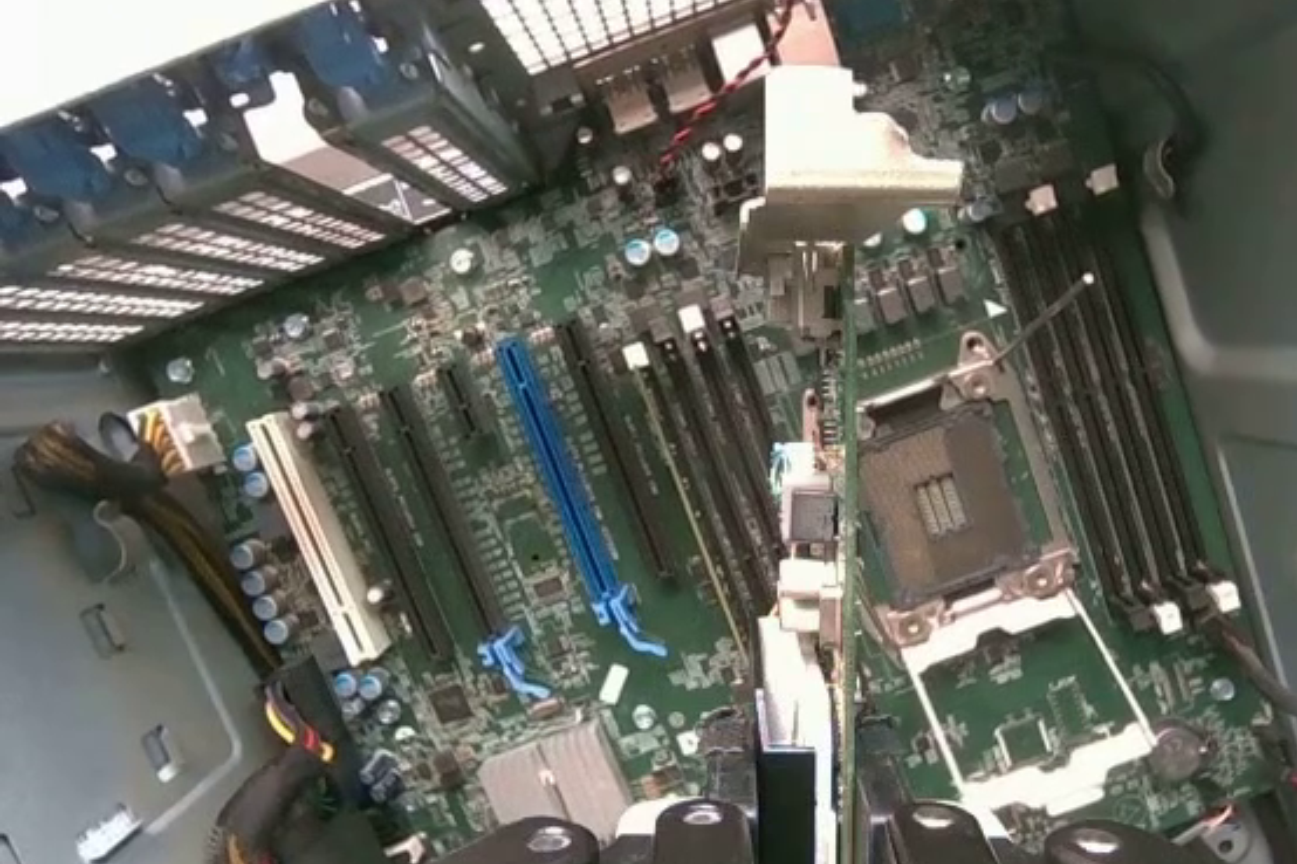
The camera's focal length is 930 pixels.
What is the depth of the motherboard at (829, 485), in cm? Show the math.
Actual span ≈ 30.3 cm
Endpoints: (338, 695), (1166, 343)
Apparent span = √((1166 − 338)² + (695 − 343)²) = 900 px
Distance from the camera = focal length × actual span / apparent span = 930 × 30.3 / 900 = 31.3 cm
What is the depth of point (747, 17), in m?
0.265
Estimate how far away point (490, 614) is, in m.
0.309
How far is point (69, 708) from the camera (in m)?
0.233
